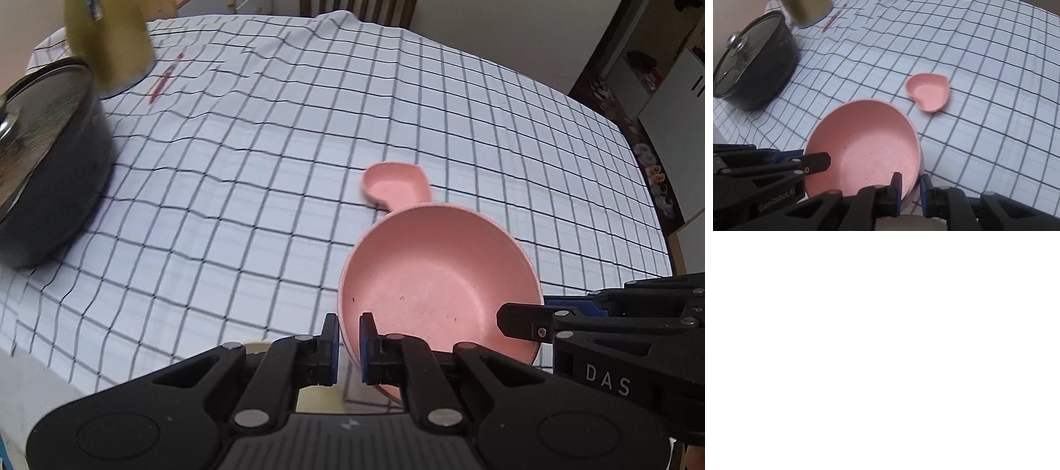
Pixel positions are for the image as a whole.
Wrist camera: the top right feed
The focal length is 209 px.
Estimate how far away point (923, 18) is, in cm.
43.8
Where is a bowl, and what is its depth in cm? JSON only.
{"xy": [865, 149], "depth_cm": 20.2}
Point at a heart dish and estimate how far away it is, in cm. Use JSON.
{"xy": [929, 93], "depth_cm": 34.2}
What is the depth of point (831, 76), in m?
0.406
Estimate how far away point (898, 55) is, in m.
0.398
